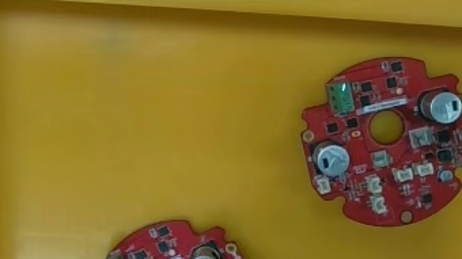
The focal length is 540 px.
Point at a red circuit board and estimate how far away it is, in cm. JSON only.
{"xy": [415, 176], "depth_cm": 28.5}
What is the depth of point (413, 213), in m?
0.288
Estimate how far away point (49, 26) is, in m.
0.279
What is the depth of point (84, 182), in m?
0.298
